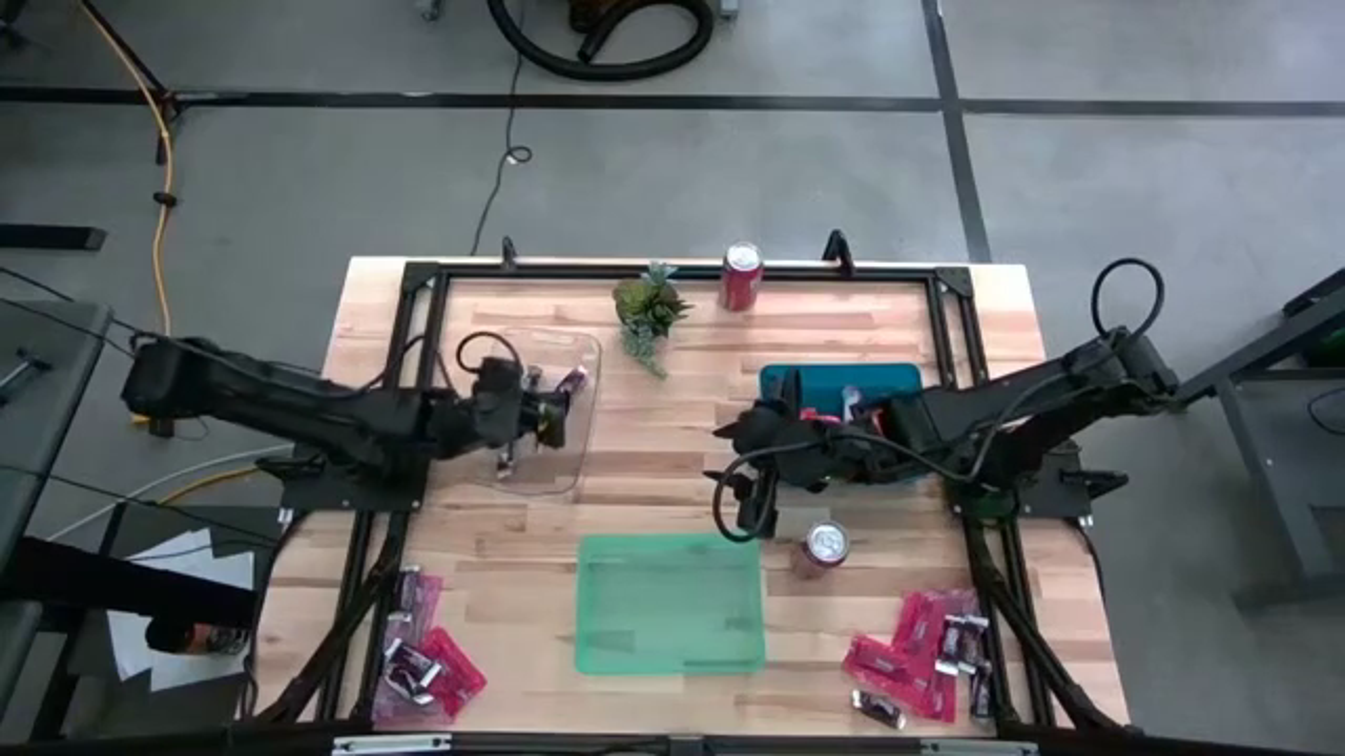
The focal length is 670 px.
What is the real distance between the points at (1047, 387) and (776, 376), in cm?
27.1
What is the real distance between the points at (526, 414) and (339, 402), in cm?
23.7
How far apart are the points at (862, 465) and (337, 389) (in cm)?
58.9
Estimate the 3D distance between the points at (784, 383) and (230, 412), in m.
0.642
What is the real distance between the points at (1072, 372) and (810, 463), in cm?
26.8
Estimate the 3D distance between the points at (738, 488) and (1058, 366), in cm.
33.8
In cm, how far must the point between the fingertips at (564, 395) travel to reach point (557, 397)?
2.2
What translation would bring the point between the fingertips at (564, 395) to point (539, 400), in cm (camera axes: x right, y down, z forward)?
-2.3, 0.4, -7.3
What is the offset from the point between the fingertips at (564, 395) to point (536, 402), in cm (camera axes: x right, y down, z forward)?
-2.5, 0.7, -7.7
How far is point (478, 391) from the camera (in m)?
0.963
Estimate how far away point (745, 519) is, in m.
0.706
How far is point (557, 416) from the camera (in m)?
0.870
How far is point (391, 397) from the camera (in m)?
0.801
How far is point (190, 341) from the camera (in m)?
0.734
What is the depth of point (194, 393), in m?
0.703
